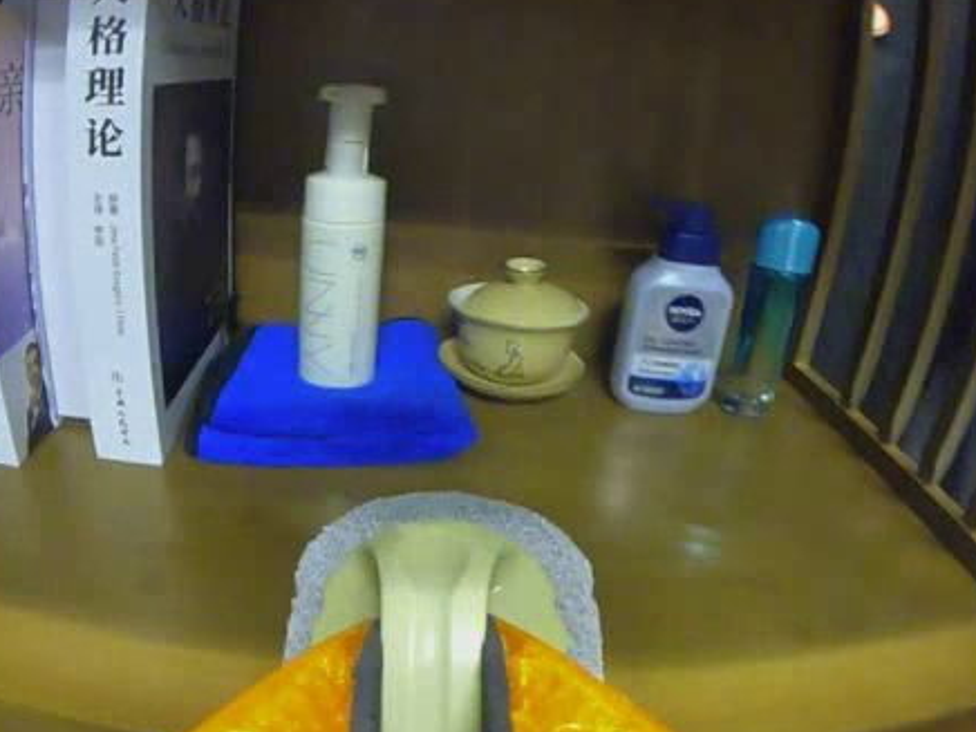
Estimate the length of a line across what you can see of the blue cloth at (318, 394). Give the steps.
Actual size ≈ 12.0 cm
Endpoints: (218, 398), (457, 390)
Size in the image = √((457 − 218)² + (398 − 390)²) = 239 px
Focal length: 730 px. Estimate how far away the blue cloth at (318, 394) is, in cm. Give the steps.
Depth = focal length × actual size / size in the image = 730 × 12.0 / 239 = 36.7 cm
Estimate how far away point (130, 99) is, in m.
0.254
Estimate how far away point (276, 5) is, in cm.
40.4
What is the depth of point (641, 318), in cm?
40.0
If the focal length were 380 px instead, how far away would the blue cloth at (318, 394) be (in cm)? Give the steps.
Depth = focal length × actual size / size in the image = 380 × 12.0 / 239 = 19.1 cm
